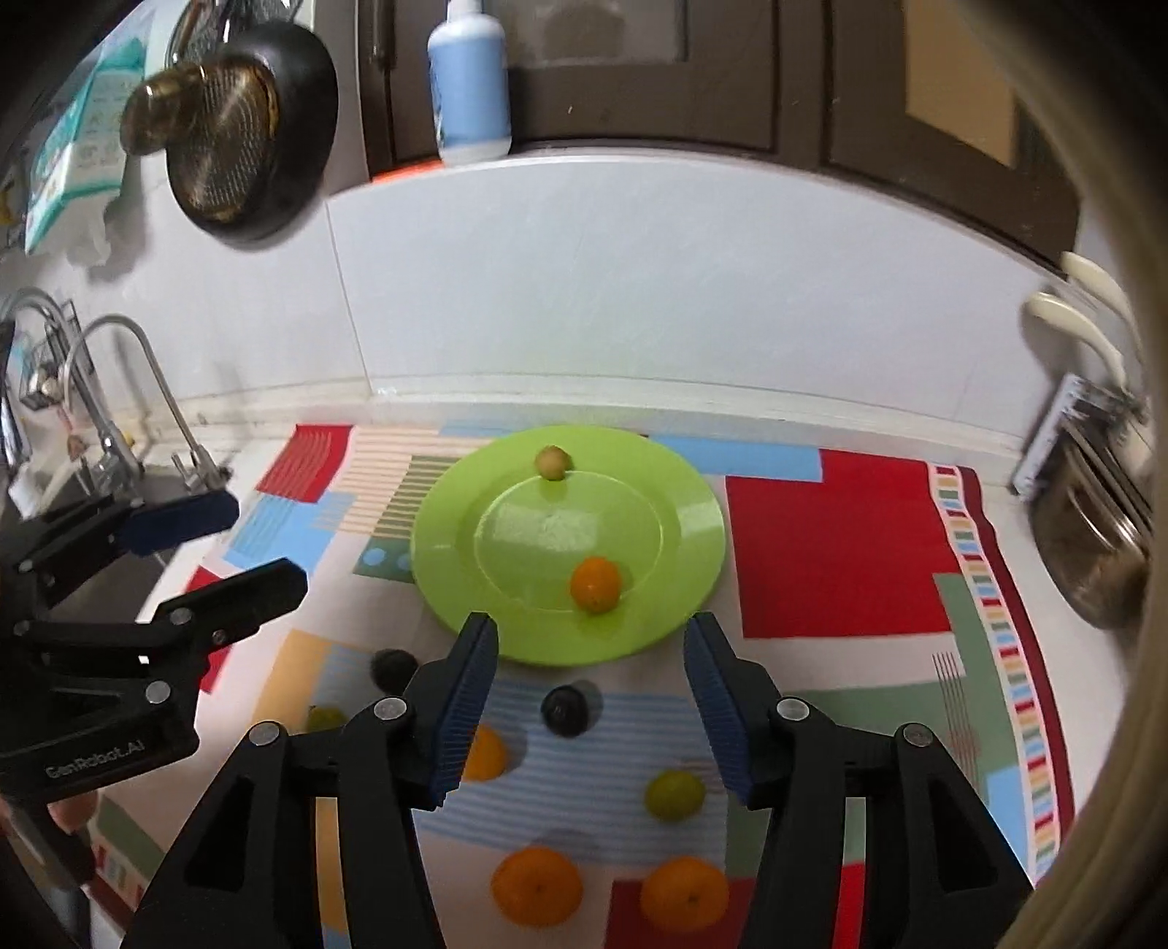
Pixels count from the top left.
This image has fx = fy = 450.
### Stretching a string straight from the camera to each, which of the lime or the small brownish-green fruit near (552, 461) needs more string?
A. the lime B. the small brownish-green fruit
B.

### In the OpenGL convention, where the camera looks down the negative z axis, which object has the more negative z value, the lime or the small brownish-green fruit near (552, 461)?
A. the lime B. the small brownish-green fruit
B.

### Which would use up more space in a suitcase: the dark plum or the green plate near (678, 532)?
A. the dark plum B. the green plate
B.

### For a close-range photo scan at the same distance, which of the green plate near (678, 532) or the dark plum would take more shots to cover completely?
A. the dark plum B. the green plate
B.

